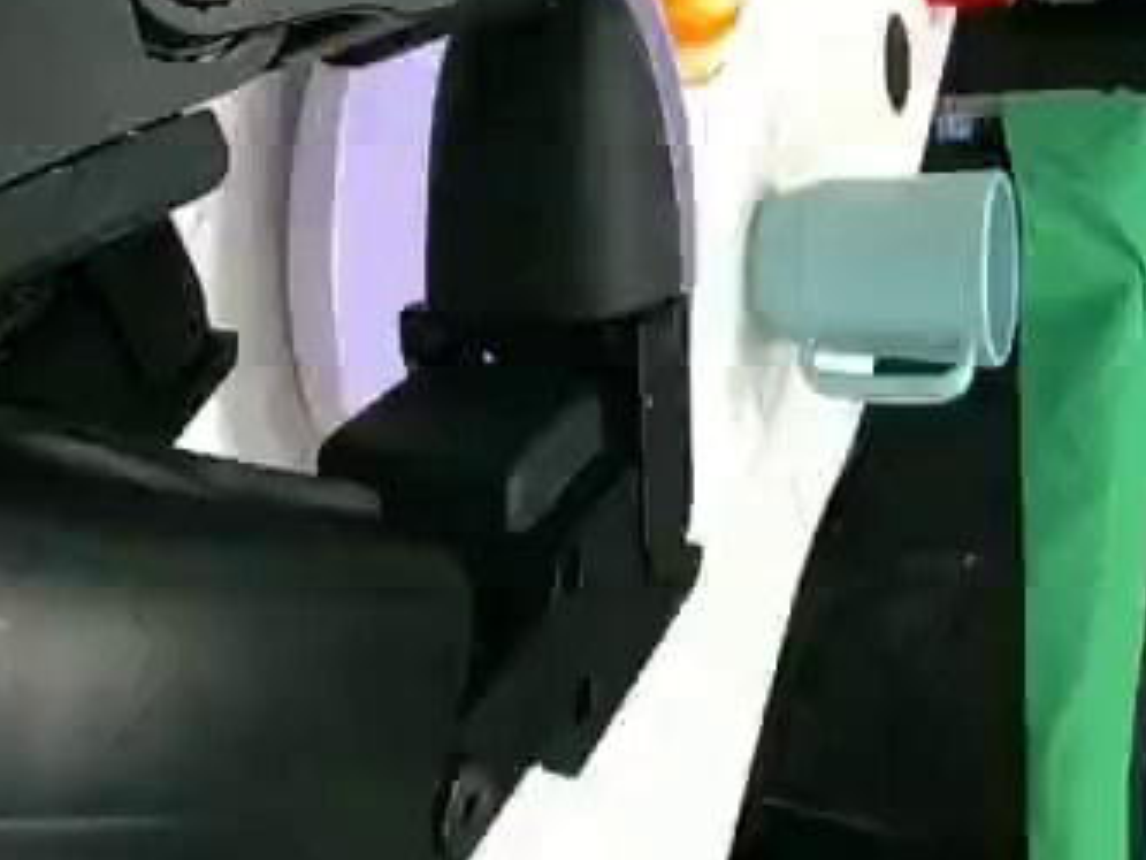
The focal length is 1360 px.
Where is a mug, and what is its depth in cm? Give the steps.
Position in the image: (868, 271)
Opposite edges: (752, 300), (1021, 282)
Apparent span = √((1021 − 752)² + (300 − 282)²) = 270 px
Real span ≈ 11.1 cm
Distance = focal length × real span / apparent span = 1360 × 11.1 / 270 = 55.9 cm
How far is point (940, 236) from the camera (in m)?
0.523
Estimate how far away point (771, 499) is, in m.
0.589
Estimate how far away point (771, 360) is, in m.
0.587
